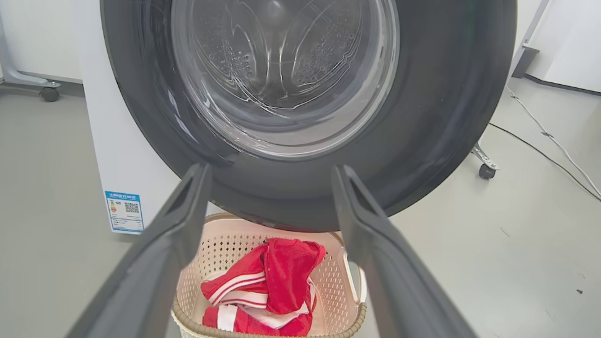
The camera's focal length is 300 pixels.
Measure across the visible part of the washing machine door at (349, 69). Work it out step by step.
True size ≈ 45.8 cm
Edge pixels: (111, 69), (508, 69)
Size in pixels = 508 − 111 = 397 px
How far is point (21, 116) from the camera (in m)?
0.981
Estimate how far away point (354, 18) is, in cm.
41.2
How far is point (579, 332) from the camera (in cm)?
60.6
